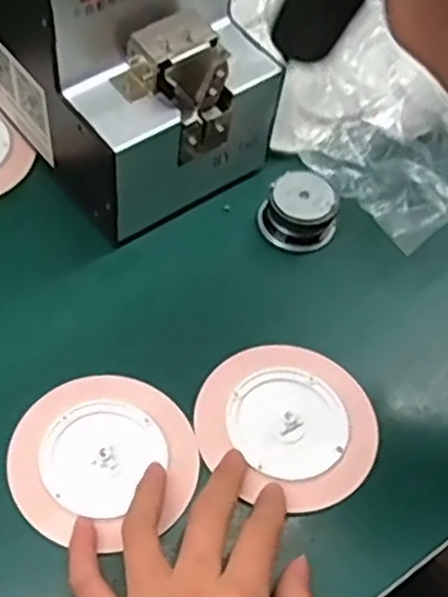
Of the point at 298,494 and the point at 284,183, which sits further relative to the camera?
the point at 284,183

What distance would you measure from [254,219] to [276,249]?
0.084 ft

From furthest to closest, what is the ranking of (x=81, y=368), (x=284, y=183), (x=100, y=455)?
(x=284, y=183) > (x=81, y=368) > (x=100, y=455)

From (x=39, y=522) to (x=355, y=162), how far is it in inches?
12.12

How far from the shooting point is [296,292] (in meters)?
0.473

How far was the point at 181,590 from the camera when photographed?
30.6 centimetres

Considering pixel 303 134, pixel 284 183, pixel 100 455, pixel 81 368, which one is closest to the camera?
pixel 100 455

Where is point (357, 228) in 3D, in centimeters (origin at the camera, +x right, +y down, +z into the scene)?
(8.5, -4.3, 48.9)

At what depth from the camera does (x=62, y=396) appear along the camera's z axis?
15.63 inches

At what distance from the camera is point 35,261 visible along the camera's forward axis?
0.457 metres

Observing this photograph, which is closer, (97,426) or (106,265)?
(97,426)

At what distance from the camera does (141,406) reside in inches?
15.75

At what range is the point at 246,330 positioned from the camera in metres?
0.449

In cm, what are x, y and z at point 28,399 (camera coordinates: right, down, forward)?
(-11.3, 5.8, 40.6)

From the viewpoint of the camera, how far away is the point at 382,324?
463 mm

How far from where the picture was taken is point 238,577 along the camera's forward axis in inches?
12.20

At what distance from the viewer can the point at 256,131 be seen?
487mm

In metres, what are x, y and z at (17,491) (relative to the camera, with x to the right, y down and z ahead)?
(-0.110, 0.101, 0.366)

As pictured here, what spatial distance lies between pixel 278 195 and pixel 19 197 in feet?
0.555

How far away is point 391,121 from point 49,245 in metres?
0.220

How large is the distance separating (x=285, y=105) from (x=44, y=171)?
6.82 inches

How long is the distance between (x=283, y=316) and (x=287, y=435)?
0.089m

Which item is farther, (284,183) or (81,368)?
(284,183)
